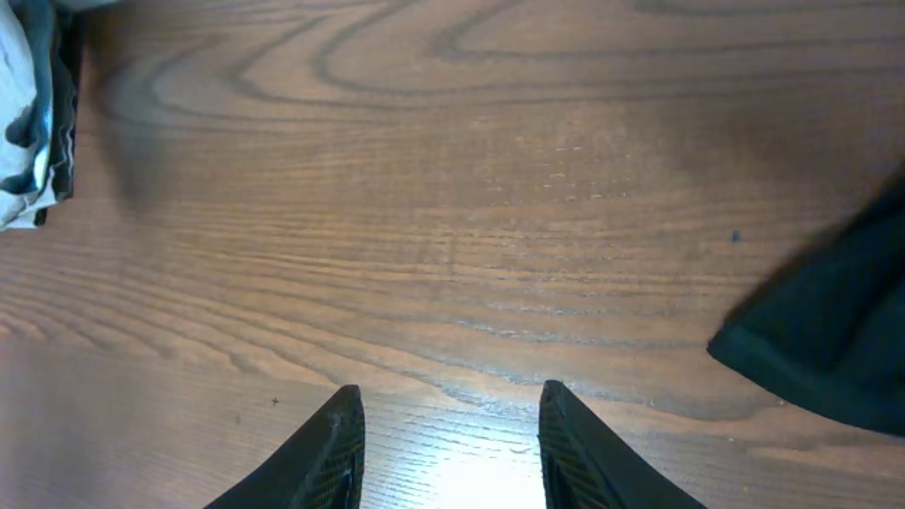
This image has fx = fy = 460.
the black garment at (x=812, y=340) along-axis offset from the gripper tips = 106 millimeters
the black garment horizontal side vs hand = right
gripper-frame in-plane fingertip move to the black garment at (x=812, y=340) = 170 millimeters right, 54 millimeters down
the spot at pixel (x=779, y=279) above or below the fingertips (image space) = above
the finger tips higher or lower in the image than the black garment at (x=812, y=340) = lower
